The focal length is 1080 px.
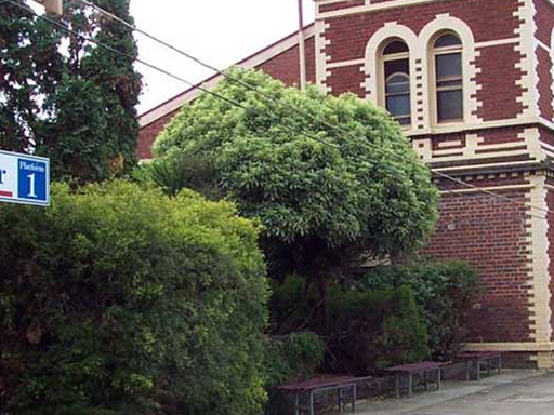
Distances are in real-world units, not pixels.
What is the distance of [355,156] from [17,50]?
5.62 meters

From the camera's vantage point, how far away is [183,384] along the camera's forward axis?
31.3ft

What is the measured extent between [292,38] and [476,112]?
533cm

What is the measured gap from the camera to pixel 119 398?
9.26m

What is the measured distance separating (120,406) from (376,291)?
9.55 metres

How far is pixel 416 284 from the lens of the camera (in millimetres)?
19484

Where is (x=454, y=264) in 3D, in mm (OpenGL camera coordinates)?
(3422, -1093, -20520)

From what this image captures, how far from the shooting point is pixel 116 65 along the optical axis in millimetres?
17176

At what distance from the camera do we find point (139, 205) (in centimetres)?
986

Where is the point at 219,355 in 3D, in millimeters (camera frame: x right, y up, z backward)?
(-525, -1351, -9903)

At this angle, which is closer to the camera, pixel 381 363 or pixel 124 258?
pixel 124 258

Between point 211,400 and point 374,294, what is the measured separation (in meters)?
8.17

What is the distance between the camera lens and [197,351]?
31.7ft

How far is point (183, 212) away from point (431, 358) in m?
10.3

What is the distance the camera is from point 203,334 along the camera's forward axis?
31.4 feet

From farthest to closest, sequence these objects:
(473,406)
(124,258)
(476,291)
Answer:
1. (476,291)
2. (473,406)
3. (124,258)

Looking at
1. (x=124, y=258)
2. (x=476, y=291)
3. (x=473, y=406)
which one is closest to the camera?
(x=124, y=258)

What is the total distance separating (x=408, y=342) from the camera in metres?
17.8

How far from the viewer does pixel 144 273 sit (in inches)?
361

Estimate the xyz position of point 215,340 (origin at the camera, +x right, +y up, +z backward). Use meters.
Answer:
(-0.55, -1.21, -9.83)

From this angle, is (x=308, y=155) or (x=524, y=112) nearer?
(x=308, y=155)

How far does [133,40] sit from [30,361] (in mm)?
9567

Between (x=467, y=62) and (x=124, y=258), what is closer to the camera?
(x=124, y=258)
